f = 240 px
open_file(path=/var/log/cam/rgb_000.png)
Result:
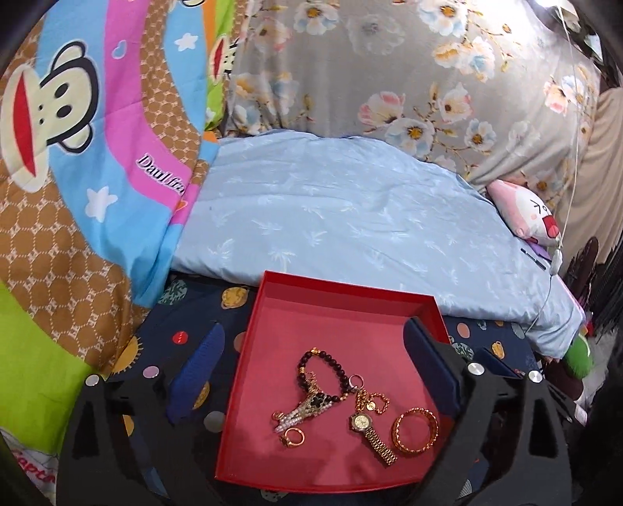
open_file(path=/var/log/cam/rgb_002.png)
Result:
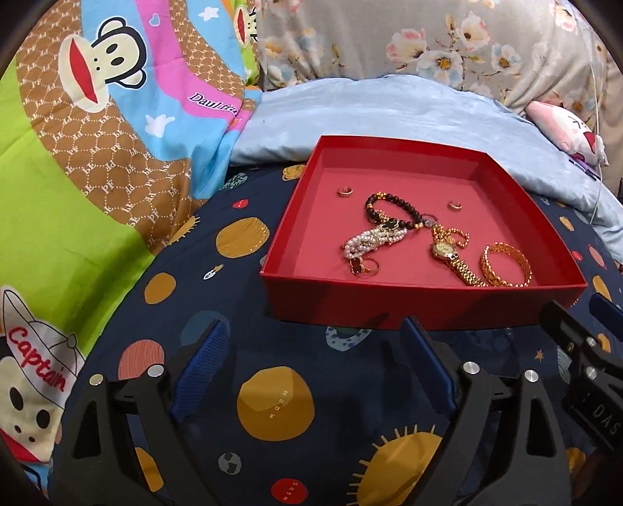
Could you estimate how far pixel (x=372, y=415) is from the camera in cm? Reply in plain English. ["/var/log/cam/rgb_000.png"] Pixel (x=372, y=415) lies at roughly 21.0 centimeters from the camera.
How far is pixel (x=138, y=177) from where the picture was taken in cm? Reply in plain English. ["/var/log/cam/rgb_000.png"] The distance between the camera and pixel (x=138, y=177) comes out to 31.6 centimeters.
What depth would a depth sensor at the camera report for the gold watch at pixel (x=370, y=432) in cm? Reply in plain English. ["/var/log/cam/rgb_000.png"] The gold watch at pixel (x=370, y=432) has a depth from the camera of 18.9 centimeters.
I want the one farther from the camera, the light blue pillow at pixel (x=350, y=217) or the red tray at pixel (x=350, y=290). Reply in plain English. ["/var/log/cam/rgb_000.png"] Of the two, the light blue pillow at pixel (x=350, y=217) and the red tray at pixel (x=350, y=290), the farther is the light blue pillow.
